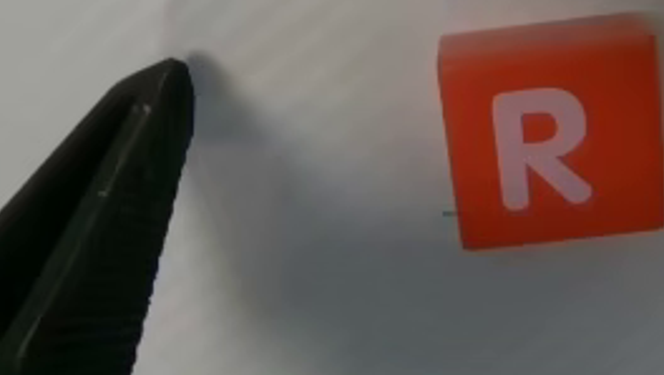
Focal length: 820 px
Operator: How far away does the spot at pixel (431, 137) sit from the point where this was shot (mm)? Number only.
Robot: 127
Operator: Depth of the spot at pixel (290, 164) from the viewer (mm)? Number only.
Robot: 133
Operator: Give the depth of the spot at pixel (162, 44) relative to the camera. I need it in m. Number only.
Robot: 0.127
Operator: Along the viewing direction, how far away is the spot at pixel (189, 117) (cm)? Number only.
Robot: 12.8
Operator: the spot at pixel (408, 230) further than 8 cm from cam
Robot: Yes.
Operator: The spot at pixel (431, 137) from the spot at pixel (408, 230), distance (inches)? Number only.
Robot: 0.7
